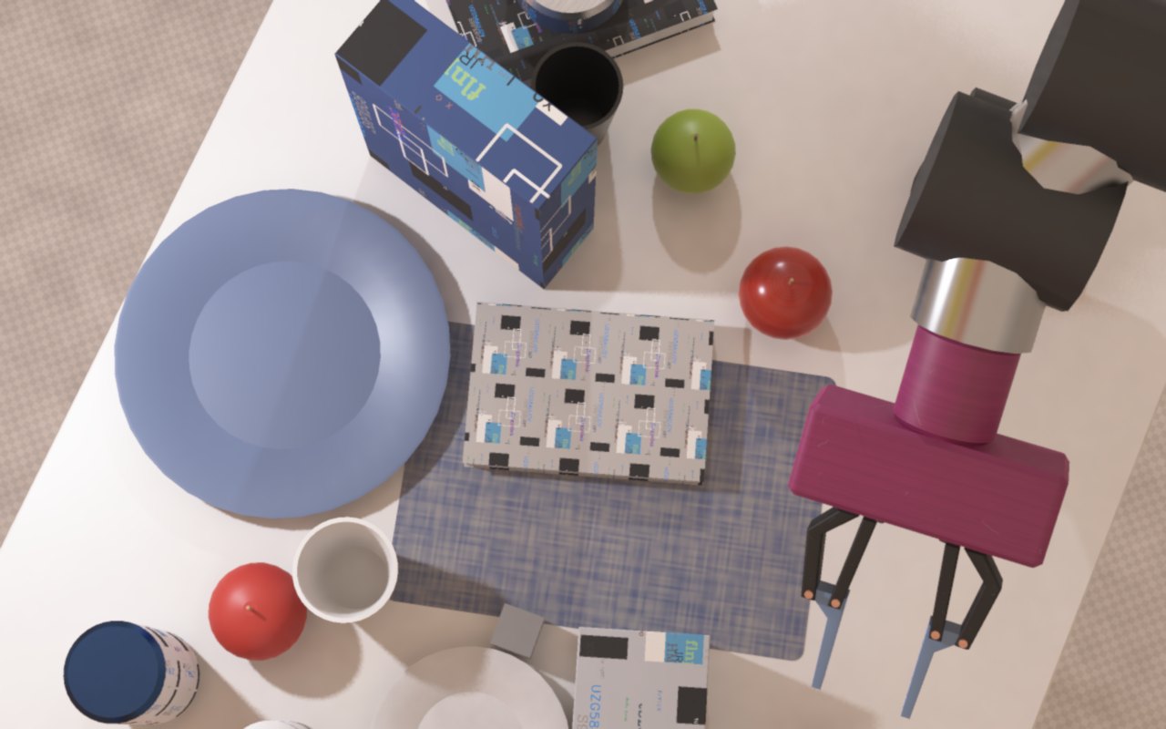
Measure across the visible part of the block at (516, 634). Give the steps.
Real size ≈ 3.0 cm
Edge pixels: (510, 651), (525, 610)
Size in pixels = sqrt((525 - 510)^2 + (651 - 610)^2) = 44 px
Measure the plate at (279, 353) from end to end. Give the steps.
Real size ≈ 24.1 cm
Edge pixels: (114, 353), (449, 353)
Size in pixels = 449 - 114 = 335 px
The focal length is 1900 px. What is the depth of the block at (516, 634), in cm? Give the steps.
Distance = focal length * real size / size in pixels = 1900 * 3.0 / 44 = 129.5 cm
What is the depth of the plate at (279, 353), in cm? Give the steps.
Distance = focal length * real size / size in pixels = 1900 * 24.1 / 335 = 136.7 cm
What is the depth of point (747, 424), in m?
1.373
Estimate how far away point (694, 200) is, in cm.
140.5
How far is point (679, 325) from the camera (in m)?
1.366
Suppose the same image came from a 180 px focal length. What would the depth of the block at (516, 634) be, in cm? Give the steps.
Distance = focal length * real size / size in pixels = 180 * 3.0 / 44 = 12.3 cm
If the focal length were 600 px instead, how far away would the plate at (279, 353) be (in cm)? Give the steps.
Distance = focal length * real size / size in pixels = 600 * 24.1 / 335 = 43.2 cm
